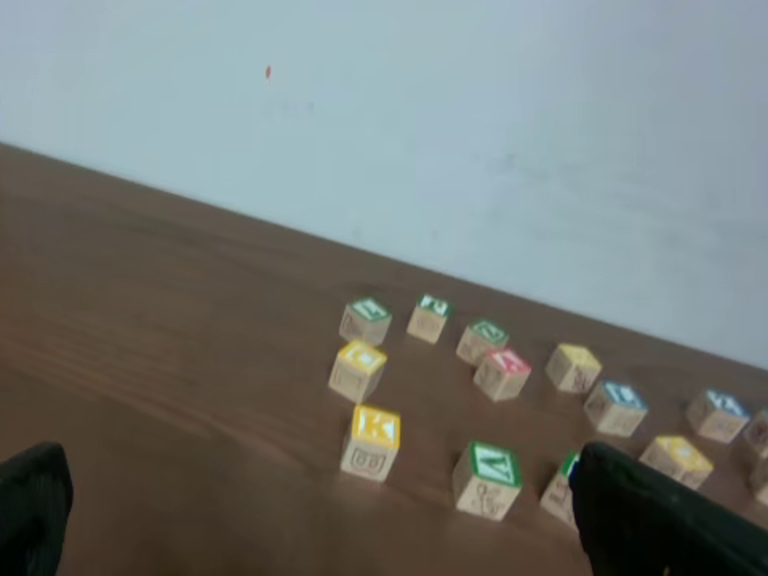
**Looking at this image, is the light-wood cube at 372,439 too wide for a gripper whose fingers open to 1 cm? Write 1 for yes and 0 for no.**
1

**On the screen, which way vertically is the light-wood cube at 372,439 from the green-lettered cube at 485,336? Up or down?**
Down.

